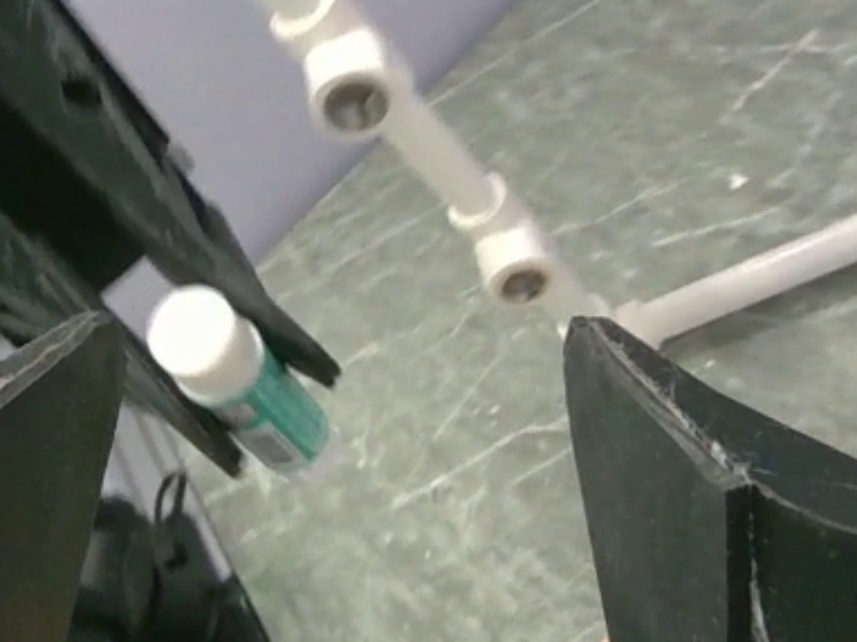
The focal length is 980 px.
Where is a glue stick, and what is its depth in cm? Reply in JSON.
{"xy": [203, 340], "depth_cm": 19.3}
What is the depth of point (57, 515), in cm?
11.9
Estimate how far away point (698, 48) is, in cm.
74.2
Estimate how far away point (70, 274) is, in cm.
20.6
